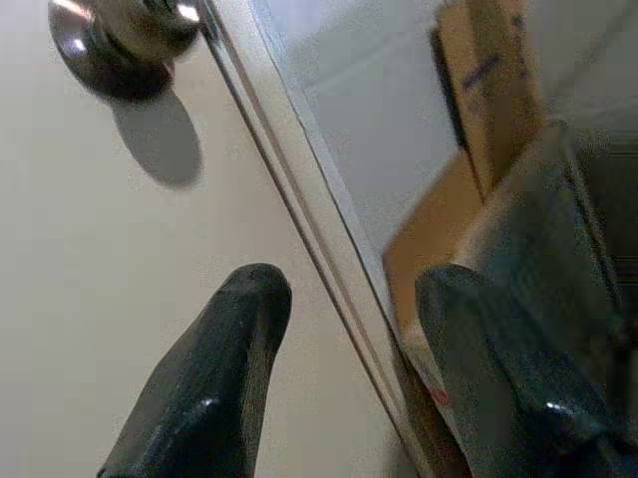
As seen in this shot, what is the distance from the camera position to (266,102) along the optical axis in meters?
0.347

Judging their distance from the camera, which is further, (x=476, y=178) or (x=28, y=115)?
(x=476, y=178)

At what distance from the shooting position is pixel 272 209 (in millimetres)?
367

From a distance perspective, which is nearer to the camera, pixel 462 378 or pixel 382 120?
pixel 462 378

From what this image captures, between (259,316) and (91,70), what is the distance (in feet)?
0.777

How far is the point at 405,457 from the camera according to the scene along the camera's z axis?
52.6 centimetres

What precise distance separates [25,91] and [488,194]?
0.614m

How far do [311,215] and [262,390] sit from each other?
12.27 inches

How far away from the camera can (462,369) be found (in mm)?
80

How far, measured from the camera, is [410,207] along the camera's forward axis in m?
0.495

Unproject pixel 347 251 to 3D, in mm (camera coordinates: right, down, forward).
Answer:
(21, 12, 419)

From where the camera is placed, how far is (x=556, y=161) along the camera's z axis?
2.386 ft

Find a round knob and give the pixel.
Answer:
(125, 39)

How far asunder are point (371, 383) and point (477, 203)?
331 millimetres

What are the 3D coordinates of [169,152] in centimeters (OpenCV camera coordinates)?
(-11.4, -6.3, 29.0)

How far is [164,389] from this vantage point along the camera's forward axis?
6.1 cm

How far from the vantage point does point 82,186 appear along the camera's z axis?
245 mm

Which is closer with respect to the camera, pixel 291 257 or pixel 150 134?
pixel 150 134
